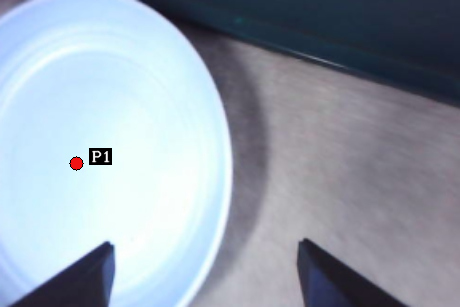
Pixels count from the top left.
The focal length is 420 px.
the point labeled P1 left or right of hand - Left
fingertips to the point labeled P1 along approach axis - 0.133 meters
